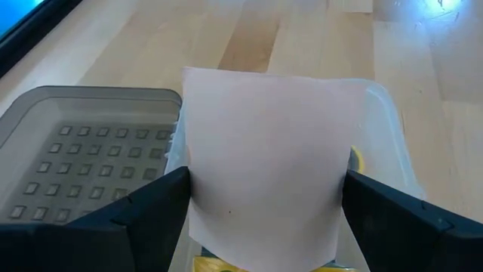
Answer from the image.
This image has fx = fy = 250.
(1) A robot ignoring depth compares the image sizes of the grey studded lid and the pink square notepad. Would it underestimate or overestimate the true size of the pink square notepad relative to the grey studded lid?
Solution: overestimate
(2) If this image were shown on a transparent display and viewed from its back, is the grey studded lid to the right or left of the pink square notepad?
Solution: right
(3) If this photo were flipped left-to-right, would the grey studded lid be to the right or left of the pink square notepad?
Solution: right
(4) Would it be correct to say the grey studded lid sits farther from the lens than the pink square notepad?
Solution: yes
